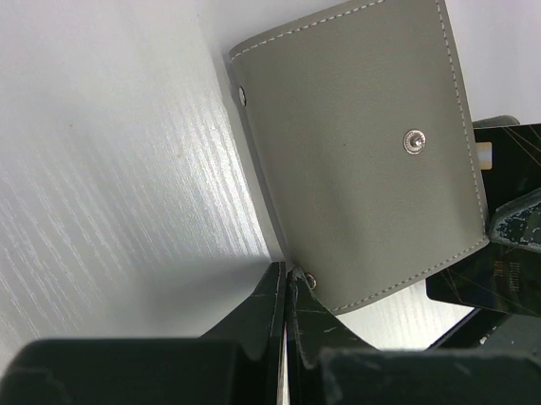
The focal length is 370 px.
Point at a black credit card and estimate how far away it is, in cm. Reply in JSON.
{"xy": [501, 279], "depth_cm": 16.1}
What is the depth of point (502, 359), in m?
0.033
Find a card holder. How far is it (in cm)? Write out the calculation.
Location: (351, 90)
Edge pixels: (266, 183), (469, 116)
Size in pixels = √((469 − 266)² + (183 − 116)²) = 214 px
Actual size ≈ 8.1 cm
Distance = focal length × actual size ÷ size in pixels = 370 × 8.1 ÷ 214 = 14.0 cm
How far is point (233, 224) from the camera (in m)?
0.141
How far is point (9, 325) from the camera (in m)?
0.109
